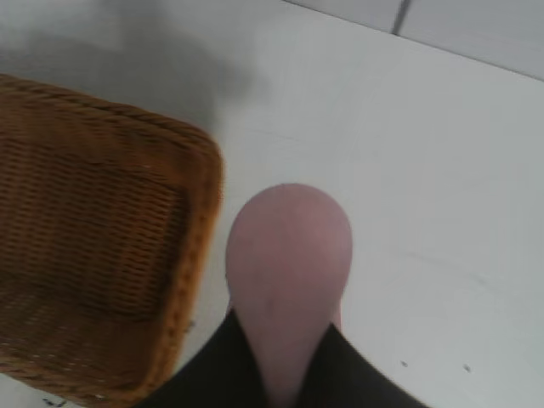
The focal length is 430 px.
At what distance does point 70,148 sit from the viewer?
359 mm

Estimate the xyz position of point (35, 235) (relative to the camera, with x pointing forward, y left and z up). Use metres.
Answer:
(0.361, 0.196, -0.033)

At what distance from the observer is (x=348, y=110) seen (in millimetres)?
375

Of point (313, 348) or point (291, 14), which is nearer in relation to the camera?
point (313, 348)

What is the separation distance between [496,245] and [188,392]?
34.8cm

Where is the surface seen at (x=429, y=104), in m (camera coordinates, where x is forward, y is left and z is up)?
(0.373, -0.132, 0.077)

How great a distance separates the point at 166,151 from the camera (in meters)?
0.313

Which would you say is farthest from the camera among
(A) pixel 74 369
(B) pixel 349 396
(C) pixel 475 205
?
(C) pixel 475 205

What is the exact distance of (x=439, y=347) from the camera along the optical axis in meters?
0.347

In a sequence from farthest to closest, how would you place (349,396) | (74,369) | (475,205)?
(475,205)
(74,369)
(349,396)

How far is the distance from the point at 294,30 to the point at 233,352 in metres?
0.352

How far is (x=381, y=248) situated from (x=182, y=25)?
25.9 centimetres

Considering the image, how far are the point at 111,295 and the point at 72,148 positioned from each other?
0.124 meters

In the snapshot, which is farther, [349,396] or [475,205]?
[475,205]

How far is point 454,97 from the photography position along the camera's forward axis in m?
0.373

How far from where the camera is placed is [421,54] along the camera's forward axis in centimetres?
37.9

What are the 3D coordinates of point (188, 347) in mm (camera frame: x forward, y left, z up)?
(355, 70, -124)

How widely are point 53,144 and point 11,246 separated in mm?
90

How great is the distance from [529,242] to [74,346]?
0.356 m

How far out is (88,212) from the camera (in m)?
0.362

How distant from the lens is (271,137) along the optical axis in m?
0.374

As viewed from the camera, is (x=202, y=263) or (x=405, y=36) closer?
(x=202, y=263)

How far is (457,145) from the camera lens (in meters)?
0.368
